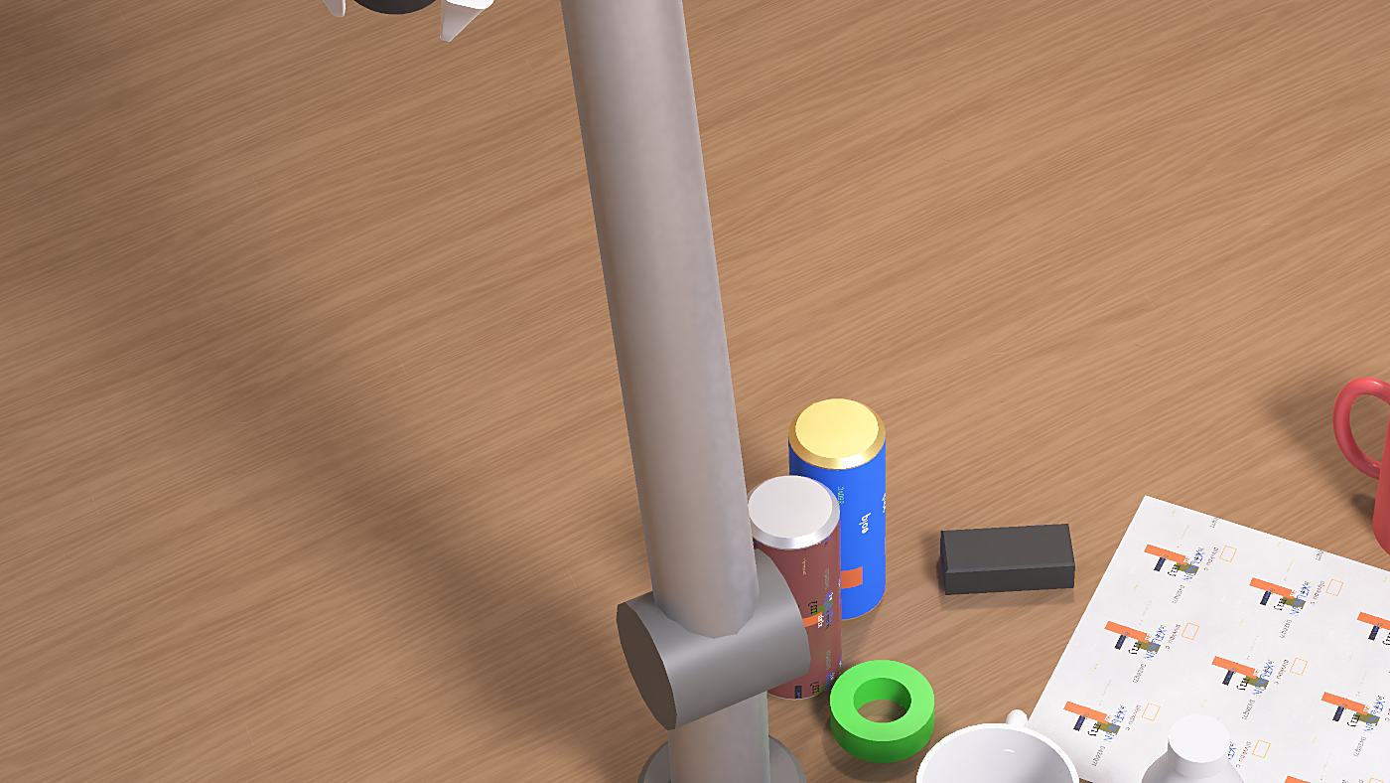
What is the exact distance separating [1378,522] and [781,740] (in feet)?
1.22

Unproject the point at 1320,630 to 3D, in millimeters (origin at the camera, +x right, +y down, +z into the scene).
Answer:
(352, 134, 1842)

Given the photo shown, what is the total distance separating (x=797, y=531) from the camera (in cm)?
173.1

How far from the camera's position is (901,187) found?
6.946 ft

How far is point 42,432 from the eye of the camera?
1.99 meters

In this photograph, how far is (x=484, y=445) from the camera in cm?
197.0

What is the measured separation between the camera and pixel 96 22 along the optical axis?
2.27 metres

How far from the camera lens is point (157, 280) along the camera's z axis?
2.08m

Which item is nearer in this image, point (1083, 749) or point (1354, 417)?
point (1083, 749)

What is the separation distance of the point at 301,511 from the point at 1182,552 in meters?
0.52

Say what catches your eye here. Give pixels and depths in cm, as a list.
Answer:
- block (1007,558): 186.0 cm
- can (857,482): 177.8 cm

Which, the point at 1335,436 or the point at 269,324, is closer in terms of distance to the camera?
the point at 1335,436

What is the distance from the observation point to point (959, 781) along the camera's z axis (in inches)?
66.61

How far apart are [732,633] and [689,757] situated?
99 millimetres

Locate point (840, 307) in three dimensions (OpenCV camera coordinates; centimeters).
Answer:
(9.1, -5.2, 204.1)

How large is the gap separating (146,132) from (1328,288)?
783 millimetres

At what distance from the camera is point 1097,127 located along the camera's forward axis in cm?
215.0

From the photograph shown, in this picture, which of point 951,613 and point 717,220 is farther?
point 717,220
